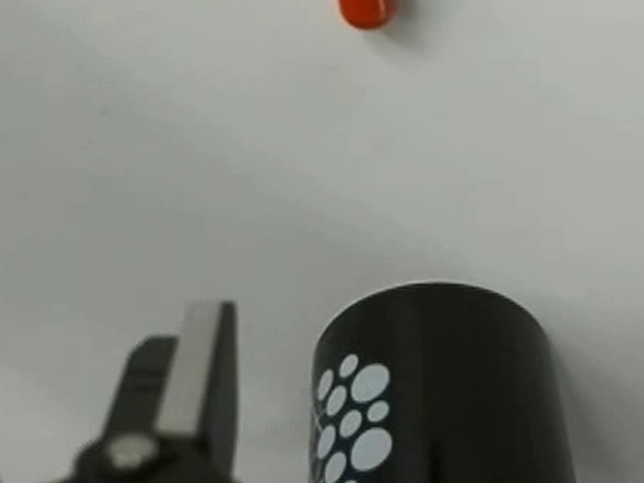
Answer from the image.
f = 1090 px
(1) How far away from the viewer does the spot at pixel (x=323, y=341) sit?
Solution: 0.37 m.
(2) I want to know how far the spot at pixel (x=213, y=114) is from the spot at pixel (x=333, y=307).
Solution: 0.09 m.
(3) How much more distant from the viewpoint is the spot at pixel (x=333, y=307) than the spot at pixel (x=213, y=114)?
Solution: 0.05 m.
